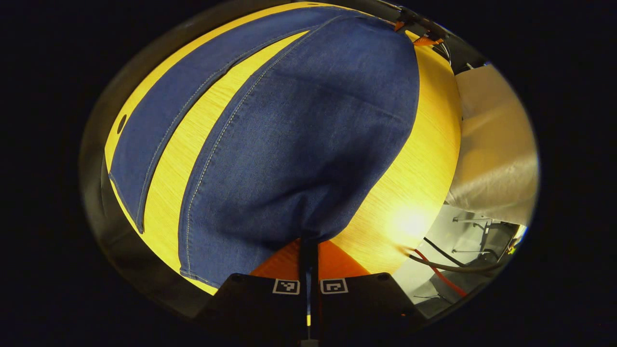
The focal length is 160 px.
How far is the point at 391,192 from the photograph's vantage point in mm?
138

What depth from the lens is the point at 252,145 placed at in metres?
0.13

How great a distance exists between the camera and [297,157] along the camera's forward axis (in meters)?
0.13

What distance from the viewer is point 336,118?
127 millimetres

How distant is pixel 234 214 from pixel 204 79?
0.18 m

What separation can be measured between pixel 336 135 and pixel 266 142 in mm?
61

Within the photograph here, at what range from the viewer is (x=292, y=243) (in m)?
0.12

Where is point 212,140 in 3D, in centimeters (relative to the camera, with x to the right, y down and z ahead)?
(-9.3, -4.1, 12.5)

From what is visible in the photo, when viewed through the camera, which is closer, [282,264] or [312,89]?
[282,264]

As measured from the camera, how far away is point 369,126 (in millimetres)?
129

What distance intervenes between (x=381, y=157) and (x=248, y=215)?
13.5 cm

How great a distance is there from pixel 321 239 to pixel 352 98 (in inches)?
6.07

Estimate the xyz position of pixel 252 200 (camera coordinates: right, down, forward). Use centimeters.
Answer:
(-4.9, 2.3, 12.8)

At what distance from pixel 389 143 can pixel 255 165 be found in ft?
0.41

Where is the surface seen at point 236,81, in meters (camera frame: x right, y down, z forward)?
(-0.077, -0.116, 0.122)

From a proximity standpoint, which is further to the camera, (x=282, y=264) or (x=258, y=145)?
(x=258, y=145)

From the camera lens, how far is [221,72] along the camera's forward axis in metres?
0.12

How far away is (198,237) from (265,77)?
8.15 inches

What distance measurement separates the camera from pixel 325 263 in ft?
0.29

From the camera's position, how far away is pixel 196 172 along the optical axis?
0.13m
